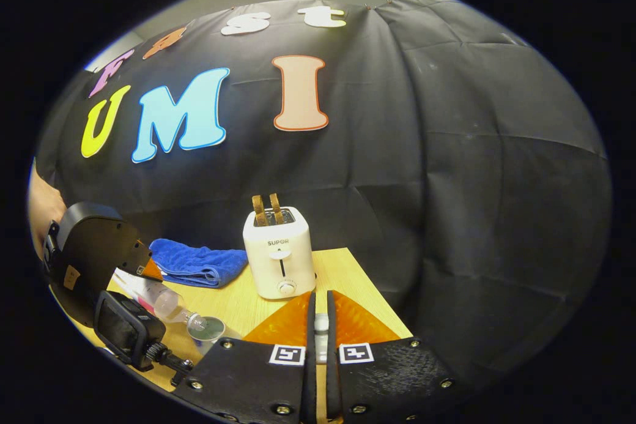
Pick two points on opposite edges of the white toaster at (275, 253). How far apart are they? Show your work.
True size ≈ 12.2 cm
Opposite edges: (248, 257), (311, 248)
Apparent size = √((311 − 248)² + (257 − 248)²) = 64 px
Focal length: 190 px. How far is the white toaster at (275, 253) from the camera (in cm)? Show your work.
Distance from the camera = focal length × true size ÷ apparent size = 190 × 12.2 ÷ 64 = 36.2 cm
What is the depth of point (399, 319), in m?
0.27
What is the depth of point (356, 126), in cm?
55.3
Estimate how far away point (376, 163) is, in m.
0.55
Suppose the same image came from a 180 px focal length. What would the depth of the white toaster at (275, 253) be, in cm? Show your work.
Distance from the camera = focal length × true size ÷ apparent size = 180 × 12.2 ÷ 64 = 34.3 cm
